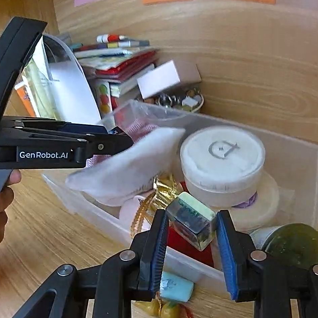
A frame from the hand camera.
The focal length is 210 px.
The round white tub at (222, 157) has a depth from the camera of 14.4 centimetres.
The range from the camera to the point at (158, 231) is 9.6 centimetres.
The point at (290, 143) lies at roughly 18.5 centimetres from the camera.
The direct distance between the round white tub at (222, 157) and the point at (158, 231) works out to 7.6 centimetres.
Between the point at (244, 94) and the point at (210, 286), the object deeper in the scene is the point at (244, 94).
The distance from the point at (244, 94) to the point at (86, 223) is 29.7 centimetres.
